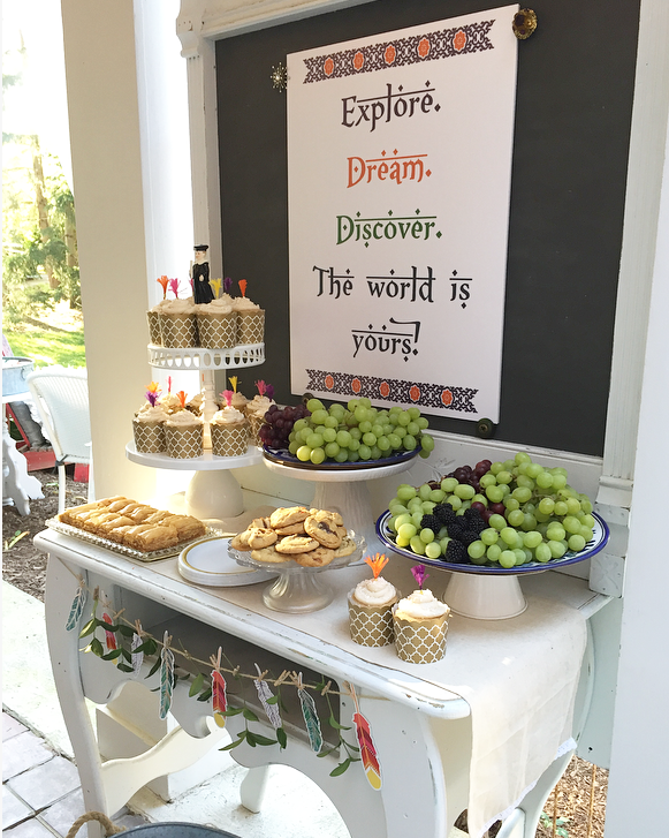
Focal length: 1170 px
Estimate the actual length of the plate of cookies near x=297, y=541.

0.18 m

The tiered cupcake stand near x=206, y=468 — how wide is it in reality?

0.22 m

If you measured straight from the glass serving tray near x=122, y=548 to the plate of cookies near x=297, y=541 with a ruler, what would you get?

0.38 m

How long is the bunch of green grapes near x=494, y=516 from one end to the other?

0.27 m

